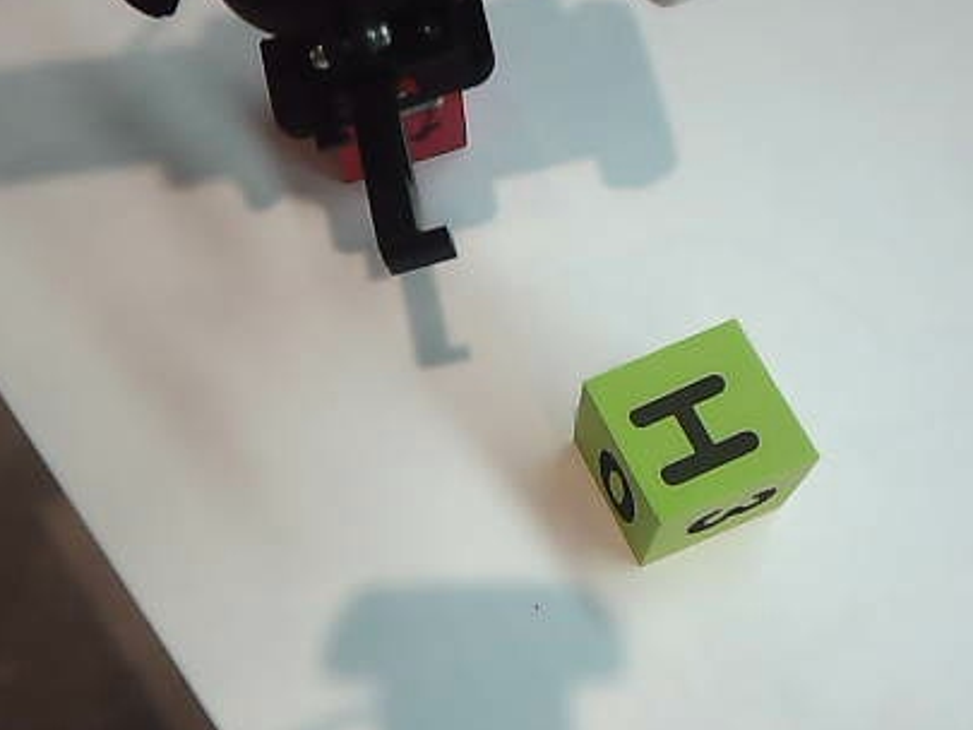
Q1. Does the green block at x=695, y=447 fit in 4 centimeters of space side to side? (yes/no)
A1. No

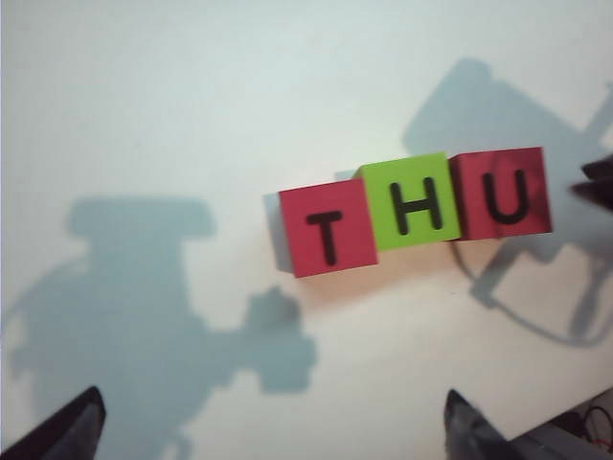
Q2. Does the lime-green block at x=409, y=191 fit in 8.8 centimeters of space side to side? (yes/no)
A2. Yes

